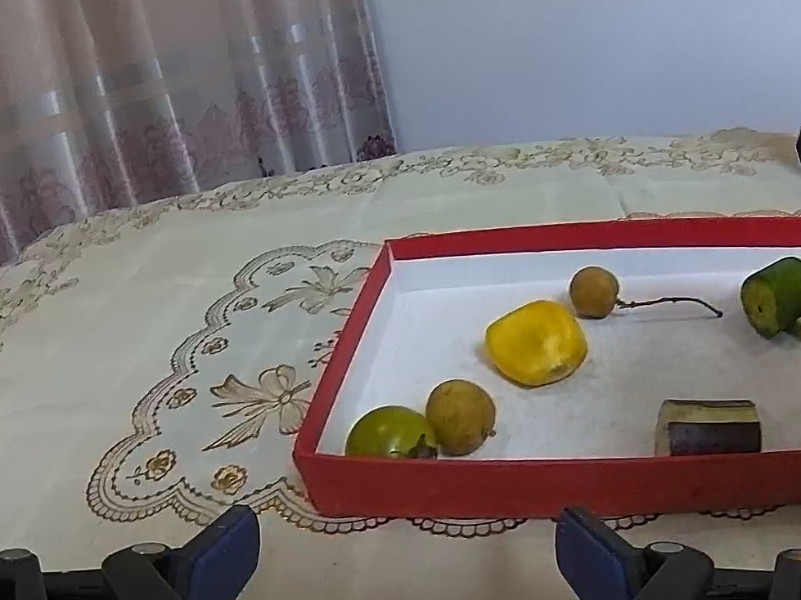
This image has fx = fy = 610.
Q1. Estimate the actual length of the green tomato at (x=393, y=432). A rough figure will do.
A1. Approx. 3 cm.

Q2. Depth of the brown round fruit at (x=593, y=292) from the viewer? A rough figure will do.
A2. Approx. 30 cm.

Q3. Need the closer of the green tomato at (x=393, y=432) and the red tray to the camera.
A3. The green tomato.

